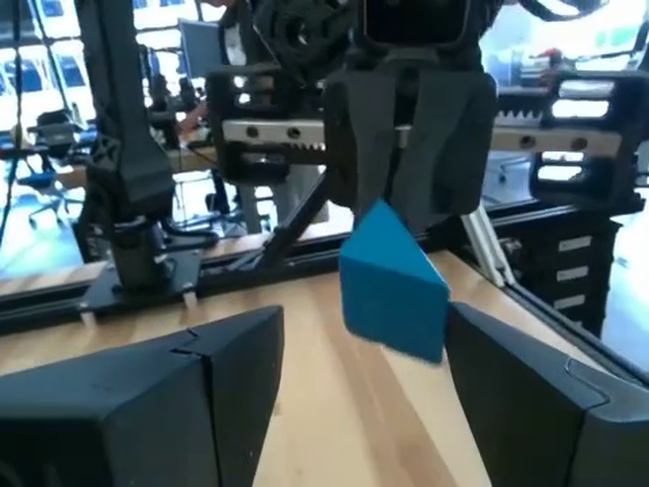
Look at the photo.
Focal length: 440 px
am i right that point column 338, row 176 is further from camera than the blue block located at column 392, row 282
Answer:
yep
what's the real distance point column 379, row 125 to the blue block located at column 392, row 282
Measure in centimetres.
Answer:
about 7.6 cm
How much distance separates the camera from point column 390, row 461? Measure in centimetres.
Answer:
about 26.0 cm
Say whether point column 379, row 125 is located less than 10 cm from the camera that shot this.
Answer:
nope
